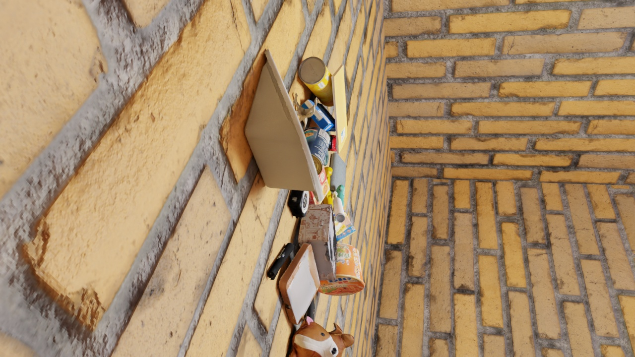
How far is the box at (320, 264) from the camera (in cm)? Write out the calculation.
Edge pixels: (332, 207), (291, 323)
Physical size across the view ≈ 30.5 cm
Size in the image = √((332 − 291)² + (323 − 207)²) = 123 px
Focal length ≈ 460 px
Depth = focal length × physical size / size in the image = 460 × 30.5 / 123 = 114.1 cm
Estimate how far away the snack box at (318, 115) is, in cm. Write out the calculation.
Edge pixels: (306, 100), (334, 130)
Physical size across the view ≈ 10.8 cm
Size in the image = √((334 − 306)² + (130 − 100)²) = 41 px
Depth = focal length × physical size / size in the image = 460 × 10.8 / 41 = 121.2 cm
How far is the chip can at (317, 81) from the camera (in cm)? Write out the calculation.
Edge pixels: (298, 68), (333, 105)
Physical size across the view ≈ 13.4 cm
Size in the image = √((333 − 298)² + (105 − 68)²) = 51 px
Depth = focal length × physical size / size in the image = 460 × 13.4 / 51 = 120.9 cm
